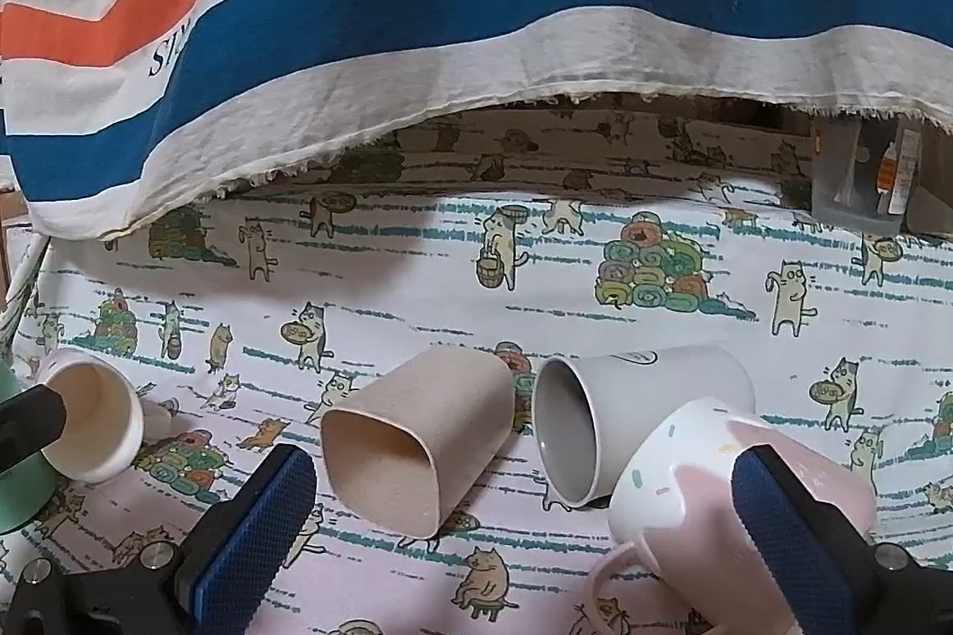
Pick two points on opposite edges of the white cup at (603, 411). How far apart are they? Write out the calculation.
Physical size ≈ 12.4 cm
Opposite edges: (539, 449), (718, 346)
Apparent size = √((718 - 539)² + (449 - 346)²) = 207 px
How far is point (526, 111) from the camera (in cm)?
45.1
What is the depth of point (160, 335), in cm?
38.0
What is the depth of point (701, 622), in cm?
17.7
